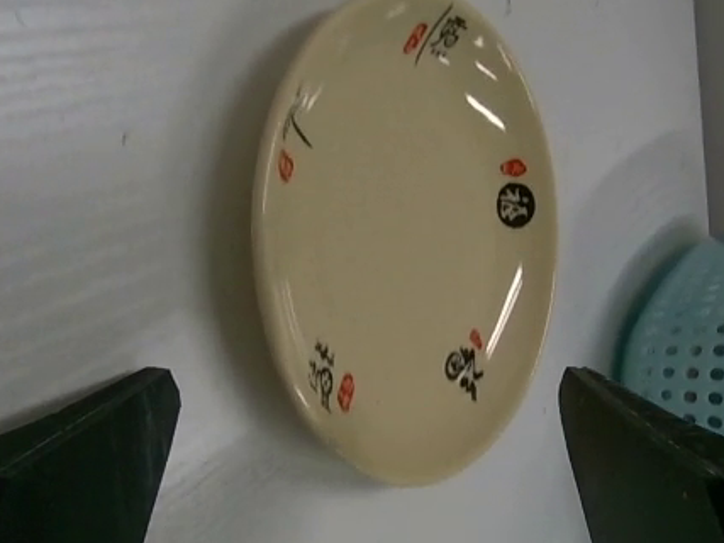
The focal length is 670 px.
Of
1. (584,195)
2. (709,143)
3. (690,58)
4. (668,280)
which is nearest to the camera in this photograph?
(584,195)

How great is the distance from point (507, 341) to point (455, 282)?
4.0 cm

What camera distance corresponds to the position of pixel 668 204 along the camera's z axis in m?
0.42

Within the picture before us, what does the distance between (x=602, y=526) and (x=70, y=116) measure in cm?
13.1

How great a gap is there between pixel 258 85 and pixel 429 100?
6.4 centimetres

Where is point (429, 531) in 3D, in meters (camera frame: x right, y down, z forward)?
(0.024, 0.093, 0.232)

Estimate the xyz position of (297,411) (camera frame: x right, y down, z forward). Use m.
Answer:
(-0.016, 0.036, 0.168)

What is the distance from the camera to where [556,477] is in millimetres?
308

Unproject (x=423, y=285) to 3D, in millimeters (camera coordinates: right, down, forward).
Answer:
(20, 5, 216)

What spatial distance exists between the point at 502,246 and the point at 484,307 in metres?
0.03

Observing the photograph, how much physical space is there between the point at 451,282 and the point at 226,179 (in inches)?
3.70

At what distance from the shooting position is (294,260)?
0.573ft

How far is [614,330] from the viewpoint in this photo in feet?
1.16

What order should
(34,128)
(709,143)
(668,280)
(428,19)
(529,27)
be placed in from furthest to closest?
(709,143), (668,280), (529,27), (428,19), (34,128)

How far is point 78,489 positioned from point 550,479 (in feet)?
0.81

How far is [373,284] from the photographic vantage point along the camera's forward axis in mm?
199

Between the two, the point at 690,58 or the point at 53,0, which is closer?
the point at 53,0

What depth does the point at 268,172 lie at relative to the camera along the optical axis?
15.9cm

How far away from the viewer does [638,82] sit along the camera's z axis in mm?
371

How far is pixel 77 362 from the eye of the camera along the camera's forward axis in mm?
137

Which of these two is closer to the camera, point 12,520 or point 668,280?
point 12,520

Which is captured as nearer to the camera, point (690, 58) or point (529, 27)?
point (529, 27)

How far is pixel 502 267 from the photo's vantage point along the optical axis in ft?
0.82
